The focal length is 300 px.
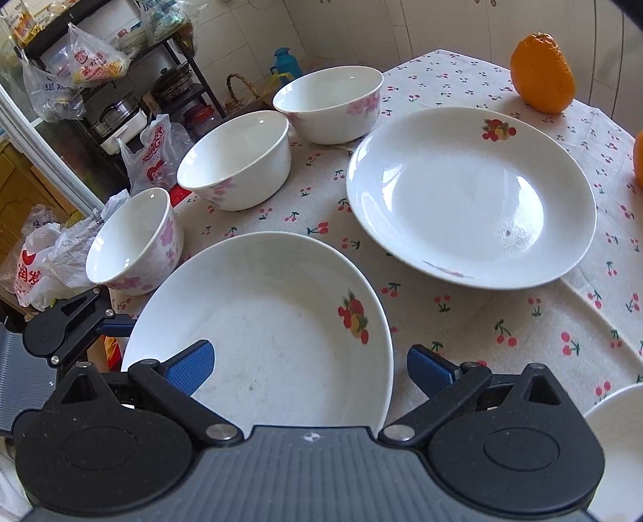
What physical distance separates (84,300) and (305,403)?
0.636 feet

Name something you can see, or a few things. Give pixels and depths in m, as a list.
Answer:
- plastic bags (154, 156): 1.006 m

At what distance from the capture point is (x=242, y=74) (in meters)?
1.426

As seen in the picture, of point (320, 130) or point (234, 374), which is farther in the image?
point (320, 130)

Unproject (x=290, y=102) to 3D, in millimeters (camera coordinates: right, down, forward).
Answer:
(-31, -164, 280)

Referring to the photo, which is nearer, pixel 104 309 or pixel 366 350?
pixel 366 350

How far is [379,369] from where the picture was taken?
0.126 m

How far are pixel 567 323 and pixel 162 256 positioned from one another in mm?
294

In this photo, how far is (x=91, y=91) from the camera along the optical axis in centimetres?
80.1

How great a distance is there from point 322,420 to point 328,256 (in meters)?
0.090

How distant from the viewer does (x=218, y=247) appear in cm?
19.8

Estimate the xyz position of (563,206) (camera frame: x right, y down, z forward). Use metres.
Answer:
(0.172, -0.041, 0.160)

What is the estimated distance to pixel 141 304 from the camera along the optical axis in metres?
0.239

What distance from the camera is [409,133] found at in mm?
231

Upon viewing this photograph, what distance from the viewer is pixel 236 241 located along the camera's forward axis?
0.630 ft

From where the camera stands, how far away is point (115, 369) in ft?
1.248

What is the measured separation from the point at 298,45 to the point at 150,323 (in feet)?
6.206

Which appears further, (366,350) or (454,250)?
(454,250)
